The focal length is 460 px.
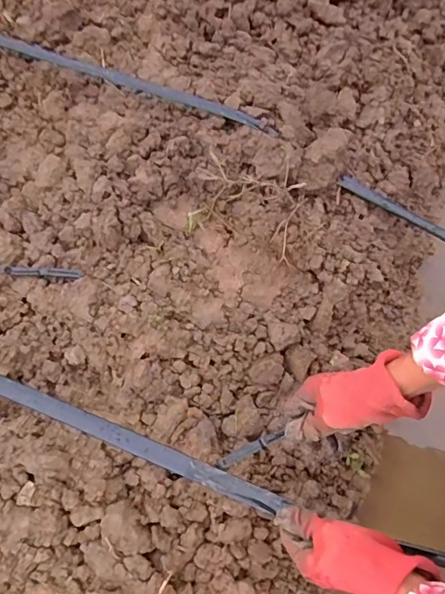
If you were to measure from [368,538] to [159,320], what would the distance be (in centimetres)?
35.7

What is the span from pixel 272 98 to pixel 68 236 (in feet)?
1.246

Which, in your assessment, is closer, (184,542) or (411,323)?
(184,542)

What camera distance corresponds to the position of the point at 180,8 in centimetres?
95.8

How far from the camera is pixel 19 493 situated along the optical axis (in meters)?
0.530

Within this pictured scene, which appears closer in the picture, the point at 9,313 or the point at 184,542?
the point at 184,542

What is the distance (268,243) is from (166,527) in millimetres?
397

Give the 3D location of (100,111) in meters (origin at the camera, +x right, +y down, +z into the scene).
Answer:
(-0.197, -0.298, 0.792)

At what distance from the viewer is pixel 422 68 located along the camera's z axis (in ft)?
2.940

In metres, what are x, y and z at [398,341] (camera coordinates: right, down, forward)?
(0.272, 0.069, 0.688)

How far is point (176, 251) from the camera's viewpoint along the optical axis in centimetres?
65.3

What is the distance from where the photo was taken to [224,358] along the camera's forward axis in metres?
0.611

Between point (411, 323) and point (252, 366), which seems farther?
point (411, 323)

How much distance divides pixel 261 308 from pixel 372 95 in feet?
1.565

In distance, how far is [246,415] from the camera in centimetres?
58.6

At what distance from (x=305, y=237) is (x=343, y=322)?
136mm

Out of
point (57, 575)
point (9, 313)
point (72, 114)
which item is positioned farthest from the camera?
point (72, 114)

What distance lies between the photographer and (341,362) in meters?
0.637

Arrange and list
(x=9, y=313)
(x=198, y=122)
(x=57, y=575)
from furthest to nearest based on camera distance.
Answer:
(x=198, y=122)
(x=9, y=313)
(x=57, y=575)

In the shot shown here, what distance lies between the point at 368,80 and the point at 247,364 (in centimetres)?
58.5

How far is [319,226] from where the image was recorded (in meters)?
0.657

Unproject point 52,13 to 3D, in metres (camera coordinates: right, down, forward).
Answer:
(-0.287, -0.478, 0.850)

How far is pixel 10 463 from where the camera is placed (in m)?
0.538
